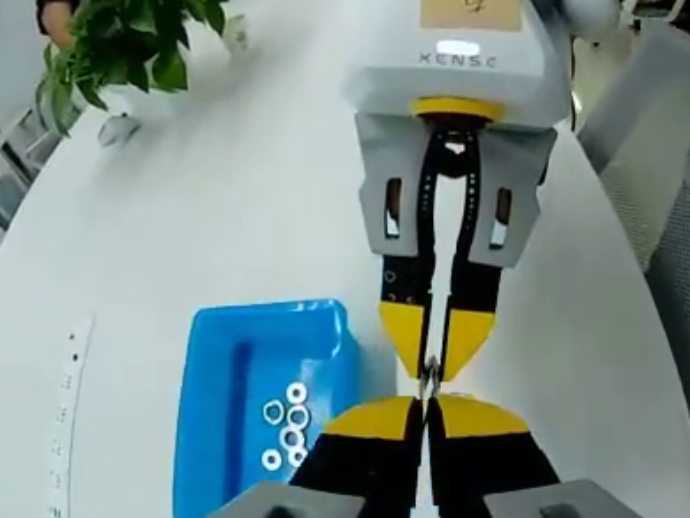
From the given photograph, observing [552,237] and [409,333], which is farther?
[552,237]

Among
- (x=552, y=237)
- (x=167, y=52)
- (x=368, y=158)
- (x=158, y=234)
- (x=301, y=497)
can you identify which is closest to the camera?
(x=301, y=497)

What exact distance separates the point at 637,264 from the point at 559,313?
0.282 ft

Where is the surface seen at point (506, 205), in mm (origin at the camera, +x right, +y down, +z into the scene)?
(66, -22, 142)

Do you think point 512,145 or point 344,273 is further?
point 344,273

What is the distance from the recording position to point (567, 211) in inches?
11.17

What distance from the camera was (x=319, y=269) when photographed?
32.5 centimetres

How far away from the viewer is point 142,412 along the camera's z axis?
0.962 feet

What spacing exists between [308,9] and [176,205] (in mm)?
643

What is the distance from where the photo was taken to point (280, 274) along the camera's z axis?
1.096 feet

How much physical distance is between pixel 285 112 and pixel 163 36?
219 millimetres

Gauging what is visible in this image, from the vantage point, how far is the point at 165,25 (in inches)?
16.13

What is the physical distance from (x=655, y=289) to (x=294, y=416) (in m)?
0.349

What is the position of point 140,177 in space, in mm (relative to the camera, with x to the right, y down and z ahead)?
(-327, -116, 515)

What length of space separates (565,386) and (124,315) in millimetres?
424

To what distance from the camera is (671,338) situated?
23.9 centimetres

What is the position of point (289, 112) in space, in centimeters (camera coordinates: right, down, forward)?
(-8.3, -20.0, 48.7)

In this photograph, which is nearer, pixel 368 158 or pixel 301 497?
pixel 301 497

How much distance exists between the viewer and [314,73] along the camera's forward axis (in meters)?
0.540

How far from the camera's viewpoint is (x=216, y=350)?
27.7cm

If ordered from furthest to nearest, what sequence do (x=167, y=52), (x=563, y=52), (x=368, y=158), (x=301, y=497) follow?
(x=167, y=52) → (x=368, y=158) → (x=563, y=52) → (x=301, y=497)

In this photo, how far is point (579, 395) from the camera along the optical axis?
0.670ft

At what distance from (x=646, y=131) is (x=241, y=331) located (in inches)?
16.01
